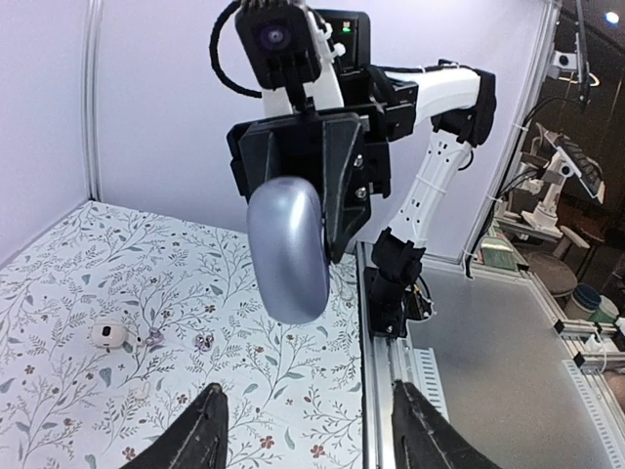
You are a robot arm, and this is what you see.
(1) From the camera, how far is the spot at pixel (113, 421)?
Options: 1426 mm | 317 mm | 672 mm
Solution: 317 mm
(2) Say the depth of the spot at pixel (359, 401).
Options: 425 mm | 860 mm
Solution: 425 mm
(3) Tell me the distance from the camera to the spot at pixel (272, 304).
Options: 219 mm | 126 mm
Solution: 126 mm
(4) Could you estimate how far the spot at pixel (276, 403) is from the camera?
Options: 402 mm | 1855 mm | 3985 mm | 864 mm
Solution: 402 mm
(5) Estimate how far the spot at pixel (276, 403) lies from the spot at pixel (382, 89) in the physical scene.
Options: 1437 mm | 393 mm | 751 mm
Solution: 393 mm
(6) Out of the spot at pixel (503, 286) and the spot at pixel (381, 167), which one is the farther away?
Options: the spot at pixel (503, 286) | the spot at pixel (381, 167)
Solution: the spot at pixel (503, 286)
